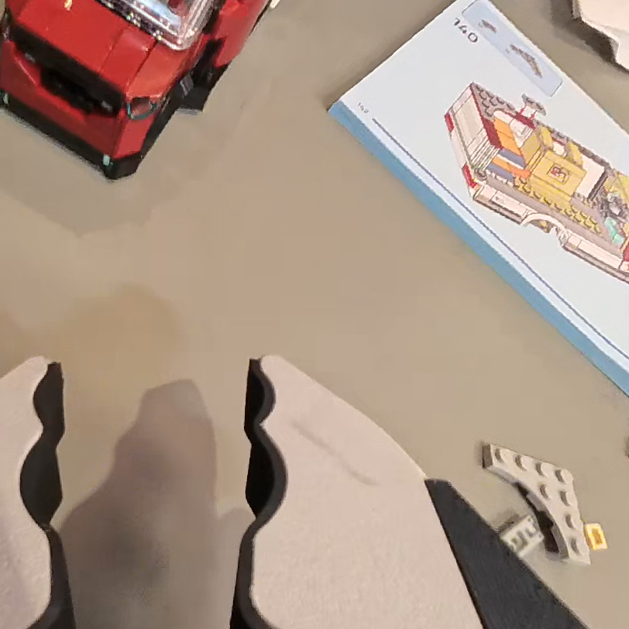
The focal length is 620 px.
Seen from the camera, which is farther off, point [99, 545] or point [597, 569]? point [597, 569]
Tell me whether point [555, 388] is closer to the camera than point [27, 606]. No.
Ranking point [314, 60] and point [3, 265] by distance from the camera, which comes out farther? point [314, 60]
